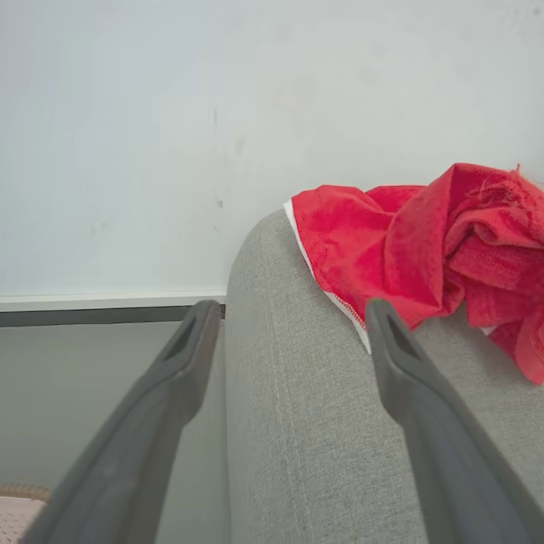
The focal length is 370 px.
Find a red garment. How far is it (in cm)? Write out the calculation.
Pixel: (471, 239)
Endpoints: (426, 318), (475, 165)
Size in pixels = √((475 − 426)² + (318 − 165)²) = 161 px
Physical size ≈ 9.5 cm
Distance = focal length × physical size / size in pixels = 370 × 9.5 / 161 = 21.8 cm
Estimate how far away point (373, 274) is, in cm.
27.6
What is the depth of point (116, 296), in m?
0.631
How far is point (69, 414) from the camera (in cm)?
54.5
